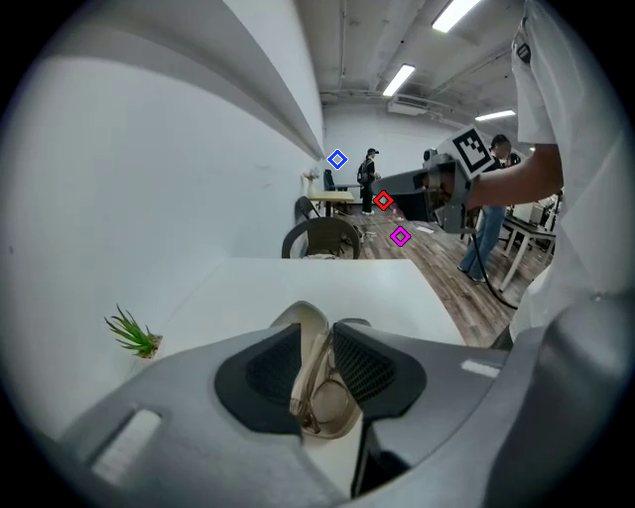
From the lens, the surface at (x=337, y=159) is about 3.9 metres away.
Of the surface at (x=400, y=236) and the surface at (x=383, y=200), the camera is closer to the surface at (x=400, y=236).
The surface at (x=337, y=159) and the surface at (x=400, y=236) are 3.0 metres apart.
